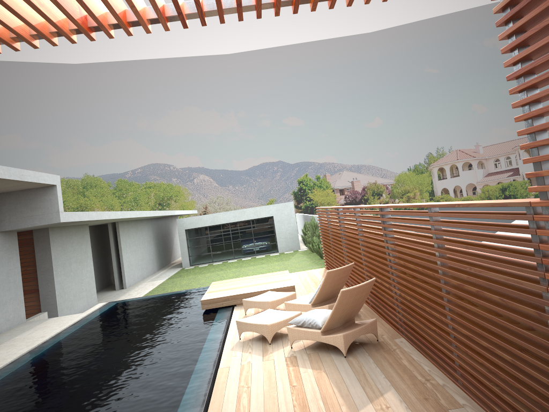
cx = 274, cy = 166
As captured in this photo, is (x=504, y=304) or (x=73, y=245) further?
(x=73, y=245)

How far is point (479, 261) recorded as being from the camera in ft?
12.0

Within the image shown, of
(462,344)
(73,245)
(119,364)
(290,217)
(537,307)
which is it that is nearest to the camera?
(537,307)

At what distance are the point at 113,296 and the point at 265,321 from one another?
1382 centimetres

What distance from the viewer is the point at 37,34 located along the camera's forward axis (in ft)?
8.62

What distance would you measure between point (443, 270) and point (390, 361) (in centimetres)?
162

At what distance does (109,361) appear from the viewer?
7.21 meters

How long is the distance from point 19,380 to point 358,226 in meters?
5.73

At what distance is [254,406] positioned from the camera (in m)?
4.75

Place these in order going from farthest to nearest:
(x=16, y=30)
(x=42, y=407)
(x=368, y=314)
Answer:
(x=368, y=314), (x=42, y=407), (x=16, y=30)

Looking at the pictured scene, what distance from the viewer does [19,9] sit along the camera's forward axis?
238 cm

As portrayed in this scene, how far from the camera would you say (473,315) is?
3962 millimetres

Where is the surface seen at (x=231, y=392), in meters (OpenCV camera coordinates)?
(-0.47, 2.48, 5.19)

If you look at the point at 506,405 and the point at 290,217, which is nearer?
the point at 506,405

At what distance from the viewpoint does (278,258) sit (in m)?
24.2

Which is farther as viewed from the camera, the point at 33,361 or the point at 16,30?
the point at 33,361

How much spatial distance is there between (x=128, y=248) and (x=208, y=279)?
4632 mm

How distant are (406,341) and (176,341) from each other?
12.4ft

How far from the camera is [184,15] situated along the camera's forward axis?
2709 mm

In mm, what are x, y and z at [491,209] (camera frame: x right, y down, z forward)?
(19313, 3852, 42192)

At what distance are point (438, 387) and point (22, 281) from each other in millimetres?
13408

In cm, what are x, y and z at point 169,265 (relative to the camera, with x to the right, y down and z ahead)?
(-651, 619, 2944)

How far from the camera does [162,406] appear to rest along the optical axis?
16.8ft
